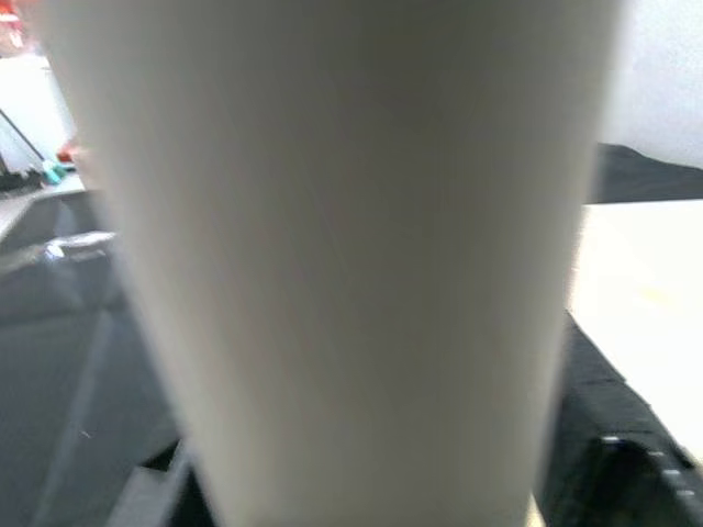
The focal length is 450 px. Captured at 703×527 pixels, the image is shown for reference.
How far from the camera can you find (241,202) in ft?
0.138

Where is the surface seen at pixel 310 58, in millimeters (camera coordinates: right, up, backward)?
(-4, 16, -37)

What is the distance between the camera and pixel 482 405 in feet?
0.181

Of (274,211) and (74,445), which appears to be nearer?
(274,211)

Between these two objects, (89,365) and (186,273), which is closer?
(186,273)

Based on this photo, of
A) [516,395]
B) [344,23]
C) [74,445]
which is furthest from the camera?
[74,445]

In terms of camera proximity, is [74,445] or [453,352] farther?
[74,445]

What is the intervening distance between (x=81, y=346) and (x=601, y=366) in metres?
0.371

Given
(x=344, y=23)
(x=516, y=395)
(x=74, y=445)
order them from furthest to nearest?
(x=74, y=445)
(x=516, y=395)
(x=344, y=23)

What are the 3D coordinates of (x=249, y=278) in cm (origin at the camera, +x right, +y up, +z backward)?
(-1.1, -0.2, -4.6)

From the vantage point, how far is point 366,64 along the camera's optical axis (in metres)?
0.037

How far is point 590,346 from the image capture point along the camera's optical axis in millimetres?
74

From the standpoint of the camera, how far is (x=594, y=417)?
61 millimetres

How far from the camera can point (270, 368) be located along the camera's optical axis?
51 millimetres

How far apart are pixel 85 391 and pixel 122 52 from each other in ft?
1.062

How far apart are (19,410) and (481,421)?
338mm

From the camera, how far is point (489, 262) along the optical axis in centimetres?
4.6

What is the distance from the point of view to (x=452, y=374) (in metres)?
0.051

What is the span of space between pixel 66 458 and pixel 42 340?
13.7cm

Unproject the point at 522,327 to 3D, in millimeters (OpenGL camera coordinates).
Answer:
(20, -8, -52)

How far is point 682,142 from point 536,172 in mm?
688

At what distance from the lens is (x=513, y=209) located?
44mm
